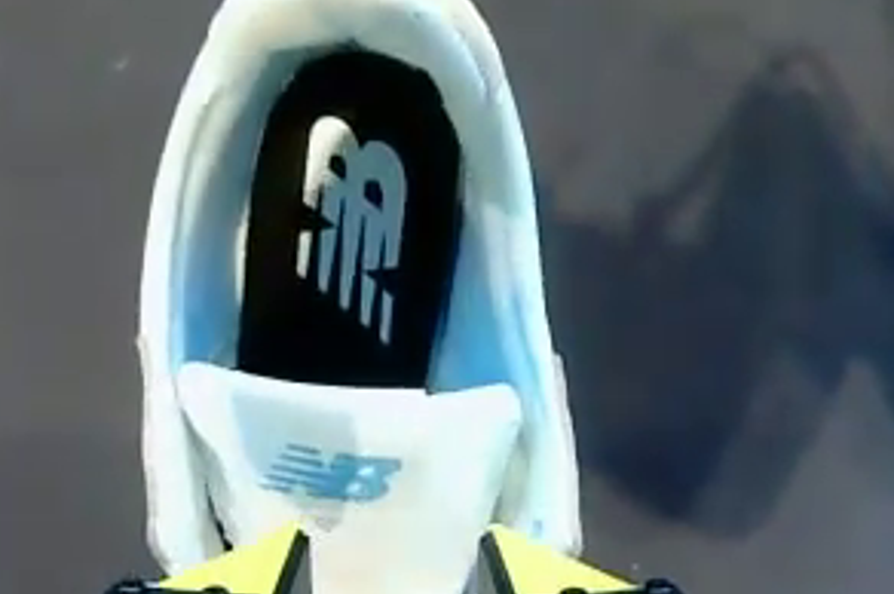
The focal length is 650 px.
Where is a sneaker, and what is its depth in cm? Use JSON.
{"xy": [344, 338], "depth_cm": 17.8}
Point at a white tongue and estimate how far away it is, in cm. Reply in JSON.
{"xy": [393, 473], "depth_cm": 11.7}
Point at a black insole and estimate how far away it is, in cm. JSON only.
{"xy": [359, 176], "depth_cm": 17.0}
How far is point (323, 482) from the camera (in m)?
0.12
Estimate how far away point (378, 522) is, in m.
0.12
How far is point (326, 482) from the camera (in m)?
0.12
